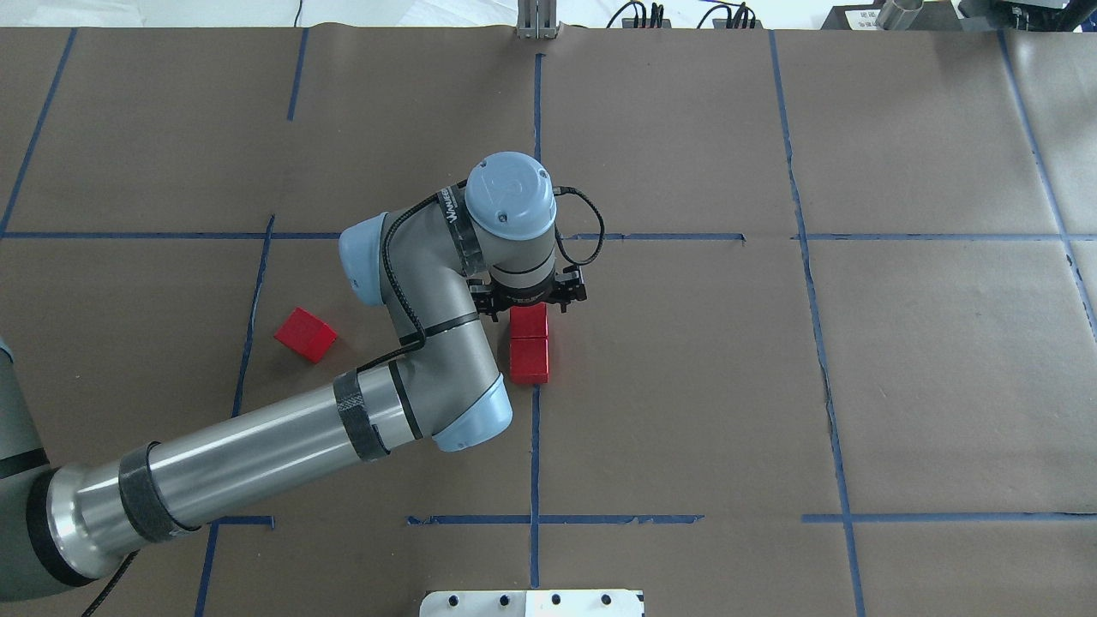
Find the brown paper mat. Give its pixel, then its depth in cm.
(830, 350), 83.5 cm
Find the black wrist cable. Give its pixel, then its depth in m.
(557, 190), 0.928 m
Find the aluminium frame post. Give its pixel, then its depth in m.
(535, 19), 0.992 m
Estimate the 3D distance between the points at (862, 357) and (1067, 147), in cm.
52.8
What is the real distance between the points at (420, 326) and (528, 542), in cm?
36.9
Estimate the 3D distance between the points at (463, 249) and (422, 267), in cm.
3.9
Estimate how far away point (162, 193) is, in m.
0.925
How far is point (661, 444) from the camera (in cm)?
79.0
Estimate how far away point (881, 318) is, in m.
0.855
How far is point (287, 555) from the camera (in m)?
0.737
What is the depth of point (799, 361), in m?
0.830
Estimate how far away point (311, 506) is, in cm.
76.0
